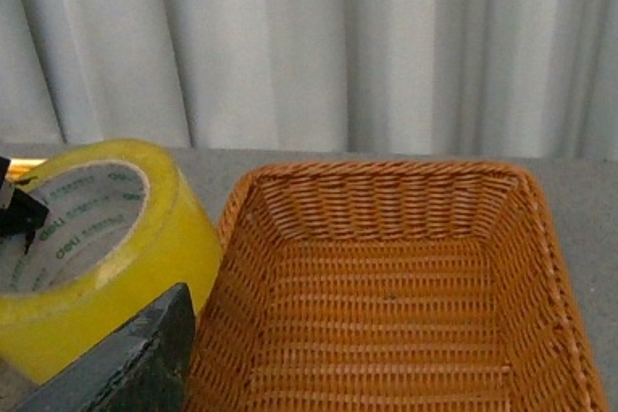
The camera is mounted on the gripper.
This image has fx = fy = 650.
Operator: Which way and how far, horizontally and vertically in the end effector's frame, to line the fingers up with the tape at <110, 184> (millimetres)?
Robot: Left by 158 millimetres and down by 113 millimetres
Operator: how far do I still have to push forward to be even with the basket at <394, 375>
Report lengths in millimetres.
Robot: 216 millimetres
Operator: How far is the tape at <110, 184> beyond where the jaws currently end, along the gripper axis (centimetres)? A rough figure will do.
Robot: 21 centimetres
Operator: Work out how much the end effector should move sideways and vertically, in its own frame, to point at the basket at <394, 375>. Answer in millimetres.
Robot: Left by 8 millimetres and down by 265 millimetres
